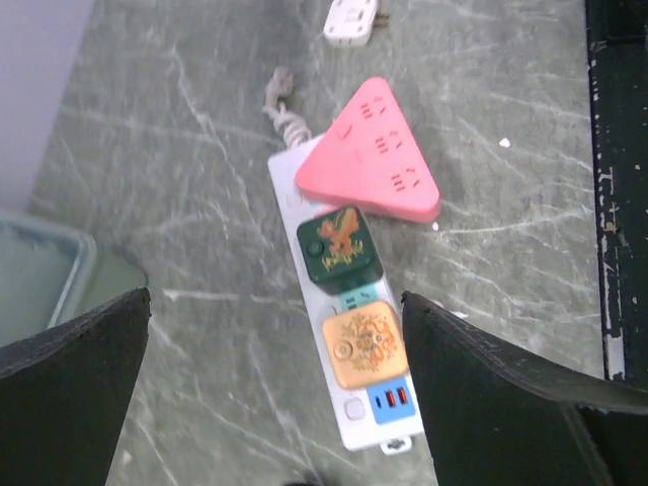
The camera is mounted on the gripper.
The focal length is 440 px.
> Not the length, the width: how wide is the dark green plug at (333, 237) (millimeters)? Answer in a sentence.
The breadth of the dark green plug at (333, 237) is about 56mm.
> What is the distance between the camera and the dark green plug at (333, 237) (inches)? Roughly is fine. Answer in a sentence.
Relative to the camera, the dark green plug at (333, 237) sits at a depth of 14in.
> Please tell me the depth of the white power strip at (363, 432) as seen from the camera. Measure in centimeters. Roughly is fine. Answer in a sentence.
The distance between the lens and the white power strip at (363, 432) is 36cm.
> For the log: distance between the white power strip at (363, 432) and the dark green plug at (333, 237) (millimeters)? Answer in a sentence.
The actual distance between the white power strip at (363, 432) and the dark green plug at (333, 237) is close to 164mm.
